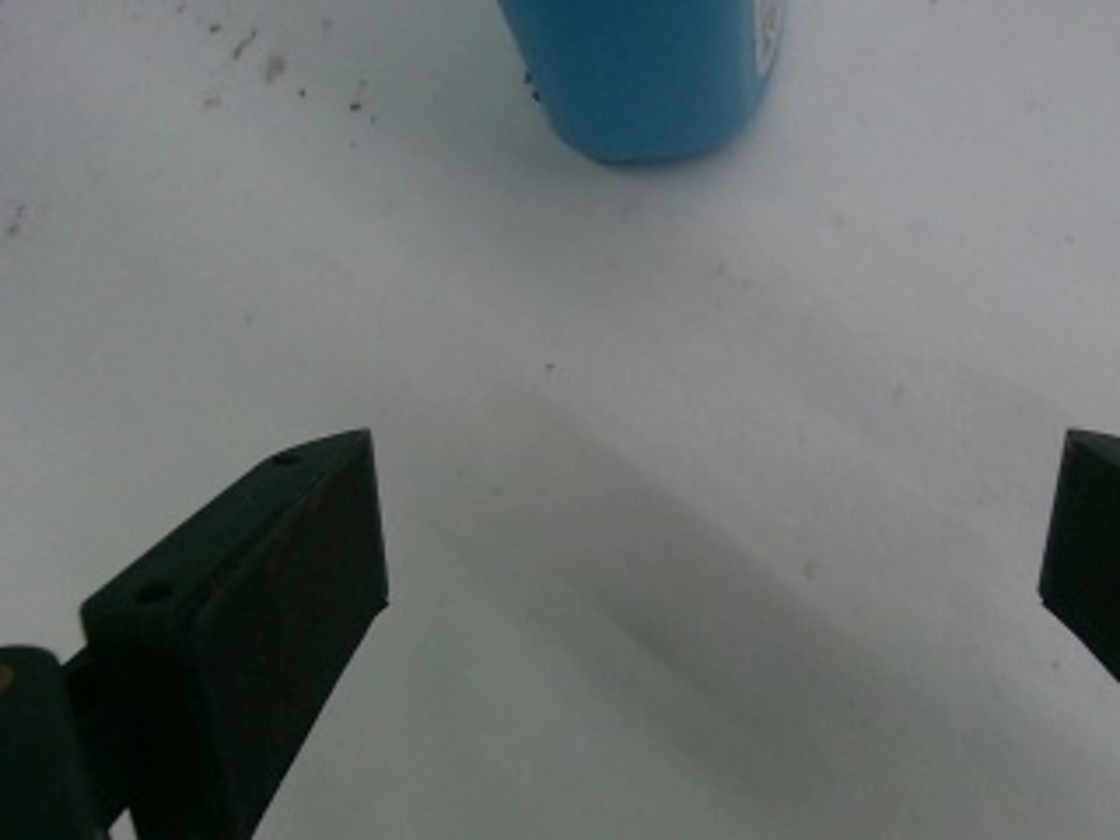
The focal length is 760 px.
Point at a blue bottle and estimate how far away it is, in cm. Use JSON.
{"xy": [652, 68], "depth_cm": 11.6}
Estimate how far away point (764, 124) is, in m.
0.15
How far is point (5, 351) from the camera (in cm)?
16.4
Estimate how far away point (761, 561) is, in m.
0.14
